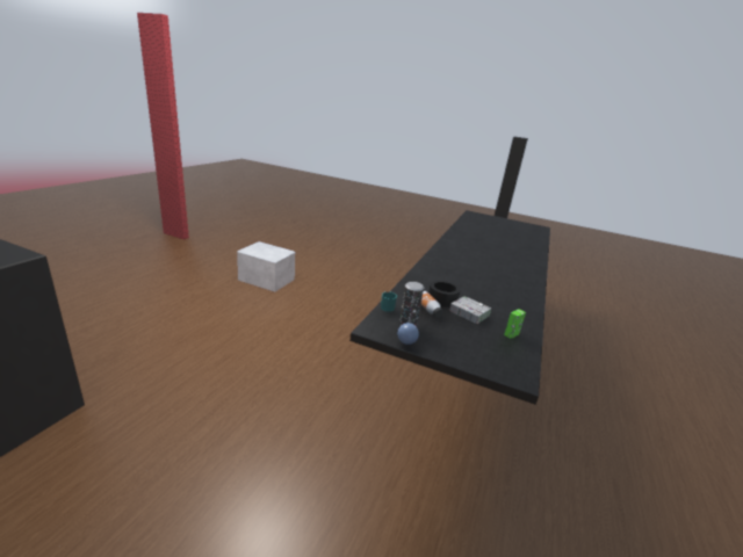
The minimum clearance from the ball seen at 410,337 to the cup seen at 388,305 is 0.137 m.
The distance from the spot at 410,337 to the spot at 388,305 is 0.194 m.
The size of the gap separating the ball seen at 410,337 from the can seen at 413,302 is 0.035 m.
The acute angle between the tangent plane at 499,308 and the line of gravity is 90°.
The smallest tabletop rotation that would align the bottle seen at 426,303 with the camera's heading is 24°.
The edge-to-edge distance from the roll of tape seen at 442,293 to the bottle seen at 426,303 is 0.012 m.
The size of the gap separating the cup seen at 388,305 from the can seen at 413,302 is 0.060 m.
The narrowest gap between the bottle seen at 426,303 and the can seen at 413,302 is 0.070 m.
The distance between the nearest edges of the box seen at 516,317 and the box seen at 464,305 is 0.086 m.
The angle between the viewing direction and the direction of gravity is 65°.
